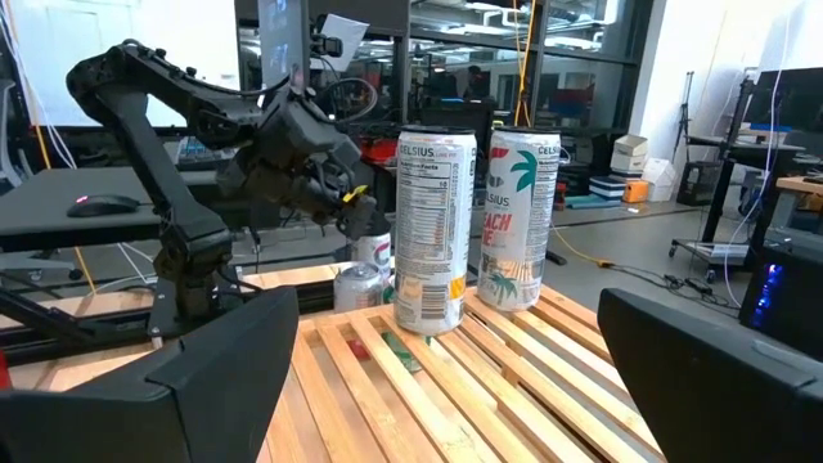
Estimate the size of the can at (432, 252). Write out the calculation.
Actual span ≈ 15.4 cm
Edge pixels: (429, 335), (438, 128)
Span in the image = sqrt((438 - 429)^2 + (335 - 128)^2) = 207 px
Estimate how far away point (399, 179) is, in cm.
30.8
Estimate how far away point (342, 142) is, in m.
0.50
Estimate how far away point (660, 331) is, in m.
0.08
